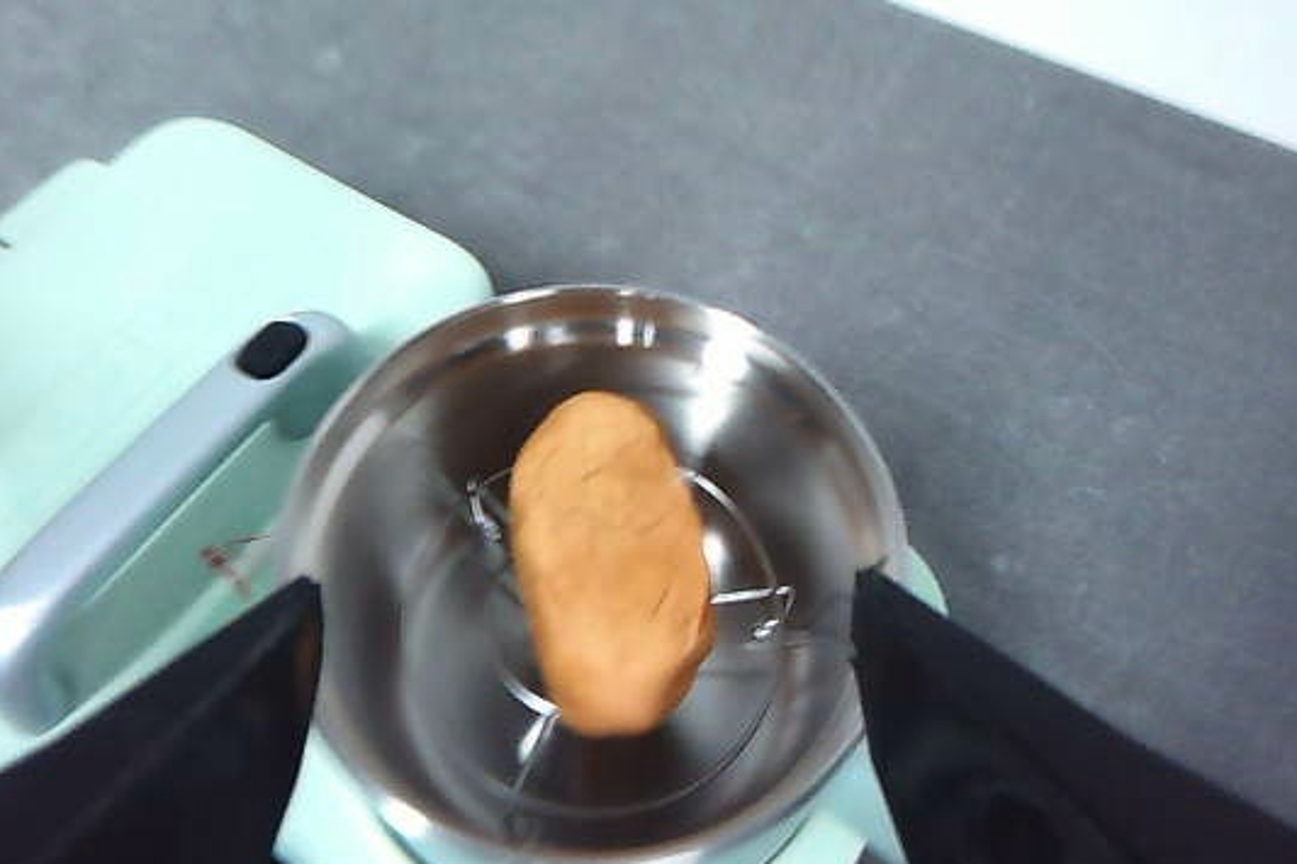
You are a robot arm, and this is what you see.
Measured across, the potato at column 611, row 558 comes to 1.8 inches.
The potato at column 611, row 558 has a depth from the camera of 10.7 inches.
Measured along its longest side, the potato at column 611, row 558 is about 3.5 inches.
Between the potato at column 611, row 558 and the steamer at column 760, row 424, the distance is 2.3 inches.
